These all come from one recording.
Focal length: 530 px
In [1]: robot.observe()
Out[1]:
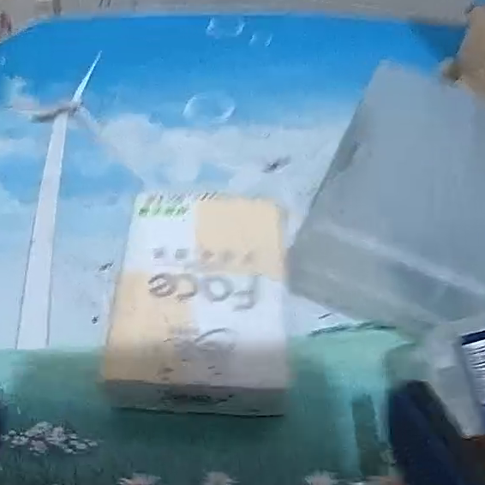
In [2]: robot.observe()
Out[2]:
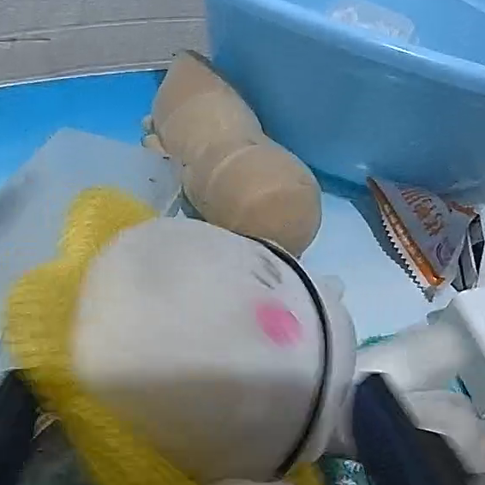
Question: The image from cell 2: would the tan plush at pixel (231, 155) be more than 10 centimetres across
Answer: nope

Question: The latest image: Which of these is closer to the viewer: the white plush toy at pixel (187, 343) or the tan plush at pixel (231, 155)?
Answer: the white plush toy

